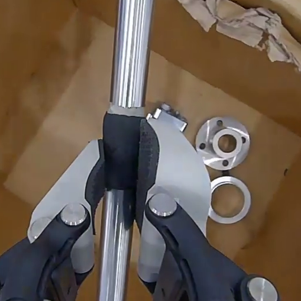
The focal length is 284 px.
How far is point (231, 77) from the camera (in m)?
0.257
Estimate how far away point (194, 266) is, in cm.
7.1
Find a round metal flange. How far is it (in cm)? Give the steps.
Pixel: (224, 142)
Opposite edges: (209, 119), (237, 166)
Size in the image = √((237 − 209)² + (166 − 119)²) = 55 px
Real size ≈ 5.8 cm
Distance = focal length × real size / size in the image = 284 × 5.8 / 55 = 29.9 cm
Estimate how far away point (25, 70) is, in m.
0.280
